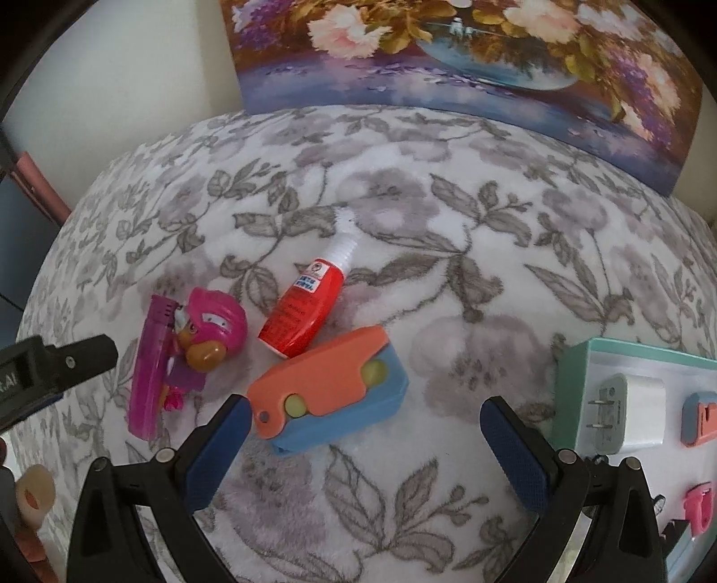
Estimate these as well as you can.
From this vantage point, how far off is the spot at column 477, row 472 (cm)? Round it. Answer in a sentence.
The spot at column 477, row 472 sits 11 centimeters from the camera.
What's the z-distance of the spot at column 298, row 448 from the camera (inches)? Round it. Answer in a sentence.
Measured from the camera, the spot at column 298, row 448 is 4 inches away.
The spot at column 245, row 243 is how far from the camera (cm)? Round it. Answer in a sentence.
From the viewpoint of this photo, the spot at column 245, row 243 is 17 centimeters away.
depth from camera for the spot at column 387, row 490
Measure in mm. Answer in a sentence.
Relative to the camera, the spot at column 387, row 490 sits at a depth of 109 millimeters.
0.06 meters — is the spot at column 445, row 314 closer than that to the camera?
nope
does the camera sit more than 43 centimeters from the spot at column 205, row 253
nope
